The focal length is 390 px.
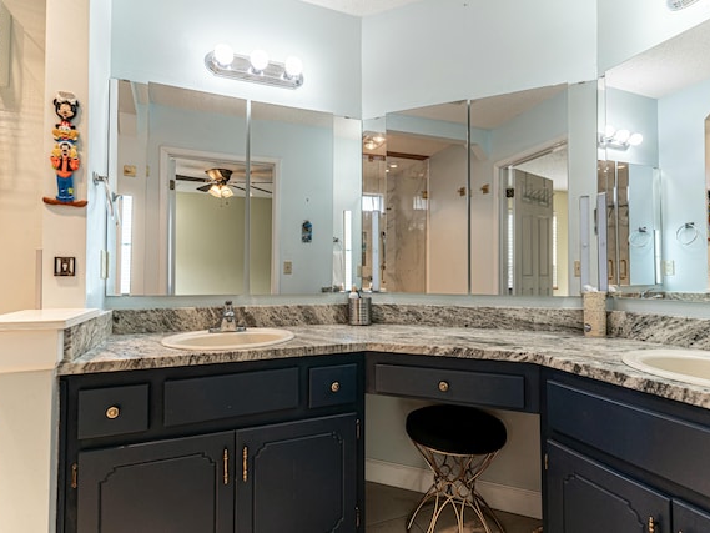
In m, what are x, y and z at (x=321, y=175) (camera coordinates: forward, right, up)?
(2.15, -0.18, 0.50)

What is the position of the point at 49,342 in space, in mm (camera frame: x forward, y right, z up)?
(1122, -864, -216)

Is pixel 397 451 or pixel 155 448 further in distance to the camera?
pixel 397 451

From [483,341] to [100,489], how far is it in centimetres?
141

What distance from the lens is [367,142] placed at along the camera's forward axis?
2.22 m

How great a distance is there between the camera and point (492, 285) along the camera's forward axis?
6.37 ft

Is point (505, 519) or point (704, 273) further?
point (505, 519)

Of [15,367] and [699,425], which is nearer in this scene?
[699,425]

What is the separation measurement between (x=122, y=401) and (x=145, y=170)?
3.50ft

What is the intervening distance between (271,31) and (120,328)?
166 centimetres

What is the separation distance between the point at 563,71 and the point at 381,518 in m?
2.30

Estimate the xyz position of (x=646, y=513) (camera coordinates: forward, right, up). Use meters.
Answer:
(0.98, 0.75, -0.63)

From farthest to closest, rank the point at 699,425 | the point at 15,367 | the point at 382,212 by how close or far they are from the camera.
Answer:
the point at 382,212 → the point at 15,367 → the point at 699,425

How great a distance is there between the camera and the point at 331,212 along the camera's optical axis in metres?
2.17

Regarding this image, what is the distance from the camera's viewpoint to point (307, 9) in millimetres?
2139

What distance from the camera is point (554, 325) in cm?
181

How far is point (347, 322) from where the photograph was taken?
6.91ft

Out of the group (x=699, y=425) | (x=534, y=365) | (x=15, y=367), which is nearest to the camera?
(x=699, y=425)

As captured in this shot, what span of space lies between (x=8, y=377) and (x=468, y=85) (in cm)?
221

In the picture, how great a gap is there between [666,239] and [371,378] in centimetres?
129

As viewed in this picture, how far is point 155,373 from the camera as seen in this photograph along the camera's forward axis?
1268 millimetres

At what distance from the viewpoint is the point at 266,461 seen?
4.54 ft

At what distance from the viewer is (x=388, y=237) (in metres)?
2.16
